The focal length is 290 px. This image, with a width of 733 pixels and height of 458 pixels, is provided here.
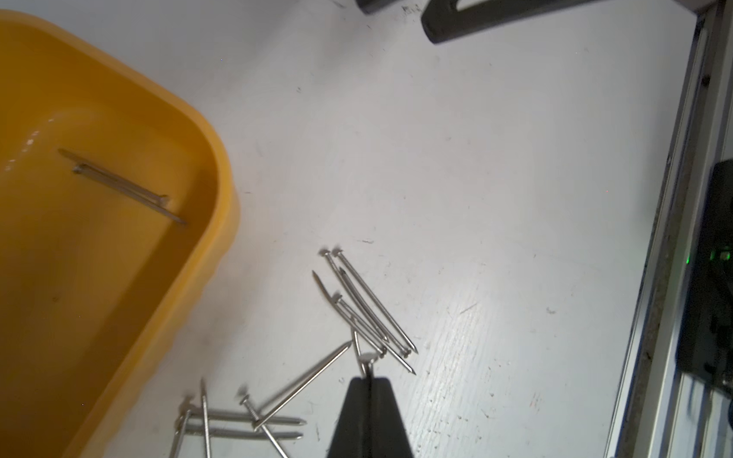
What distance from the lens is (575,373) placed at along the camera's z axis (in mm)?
223

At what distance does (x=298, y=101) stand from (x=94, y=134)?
0.134m

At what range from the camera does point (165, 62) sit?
0.216m

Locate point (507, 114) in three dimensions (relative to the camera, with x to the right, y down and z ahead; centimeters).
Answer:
(12.5, -9.5, 25.3)

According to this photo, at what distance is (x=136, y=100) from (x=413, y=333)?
214 millimetres

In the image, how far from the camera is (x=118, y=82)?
149 millimetres

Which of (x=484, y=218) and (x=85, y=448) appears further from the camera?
(x=484, y=218)

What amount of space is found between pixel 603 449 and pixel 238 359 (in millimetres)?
276

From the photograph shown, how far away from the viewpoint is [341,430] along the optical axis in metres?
0.073

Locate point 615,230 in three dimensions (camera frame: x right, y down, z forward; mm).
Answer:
(221, 1, 250)

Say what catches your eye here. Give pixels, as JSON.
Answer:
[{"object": "storage box", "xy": [216, 183]}]

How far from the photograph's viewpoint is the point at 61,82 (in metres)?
0.170

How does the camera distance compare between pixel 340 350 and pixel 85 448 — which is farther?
pixel 340 350

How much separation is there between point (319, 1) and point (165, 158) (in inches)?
6.69

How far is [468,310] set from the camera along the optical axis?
0.719 feet

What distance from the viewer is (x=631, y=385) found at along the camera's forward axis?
0.752 feet

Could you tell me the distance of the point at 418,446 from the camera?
198 millimetres

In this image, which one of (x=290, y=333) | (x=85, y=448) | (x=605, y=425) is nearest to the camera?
(x=85, y=448)
